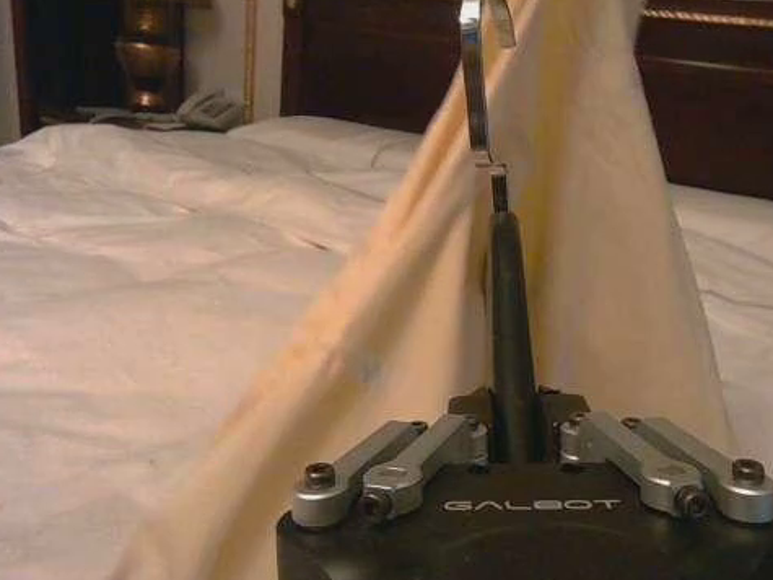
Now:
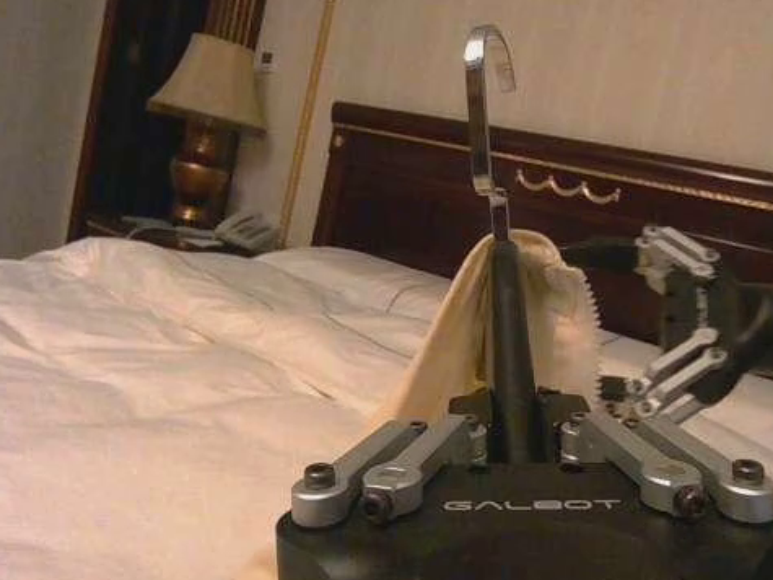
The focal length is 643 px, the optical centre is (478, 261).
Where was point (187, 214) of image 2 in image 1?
[144, 99]
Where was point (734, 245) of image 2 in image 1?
[712, 66]
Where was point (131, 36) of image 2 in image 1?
out of view
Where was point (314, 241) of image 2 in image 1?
[283, 112]
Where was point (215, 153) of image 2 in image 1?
[161, 30]
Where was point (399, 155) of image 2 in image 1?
[358, 10]
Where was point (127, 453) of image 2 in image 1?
[139, 310]
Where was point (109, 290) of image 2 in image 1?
[82, 177]
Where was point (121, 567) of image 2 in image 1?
[157, 402]
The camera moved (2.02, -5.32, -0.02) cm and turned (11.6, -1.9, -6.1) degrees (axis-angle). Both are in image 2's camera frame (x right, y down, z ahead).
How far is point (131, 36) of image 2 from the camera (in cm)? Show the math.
Same point in image 1: out of view, so can't triangulate
Depth by eye ≈ 333.4 cm
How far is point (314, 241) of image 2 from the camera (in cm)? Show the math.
Same point in image 1: (283, 112)
Lens distortion: small
Corrected for the turn = (283, 112) rotated by (-11.6, 1.9, 6.1) degrees = (321, 227)
Shift in y = 227 − 241 = -14 px
Pixels from centre = 227 − 261 = -34 px
Depth = (focal length × move down − pixels from centre × move ahead) ÷ shift = (643 × (-5.32) − (-34) × (-0.02)) ÷ (-14) = (-3420.76 − 0.68) ÷ (-14) = -3421.44 ÷ (-14) = 244.4 cm
